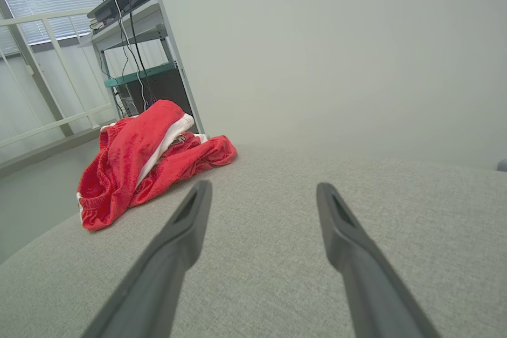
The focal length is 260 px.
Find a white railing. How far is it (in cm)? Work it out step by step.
Position in the image: (42, 18)
Edges: (3, 20), (23, 139)
Size in the image = √((23 - 3)² + (139 - 20)²) = 121 px
Real size ≈ 92.7 cm
Depth = focal length × real size / size in the image = 260 × 92.7 / 121 = 199.2 cm
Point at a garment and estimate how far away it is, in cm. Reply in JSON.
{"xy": [130, 167], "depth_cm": 38.7}
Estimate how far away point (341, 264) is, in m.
0.080
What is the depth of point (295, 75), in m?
0.719
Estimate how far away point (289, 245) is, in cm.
24.6
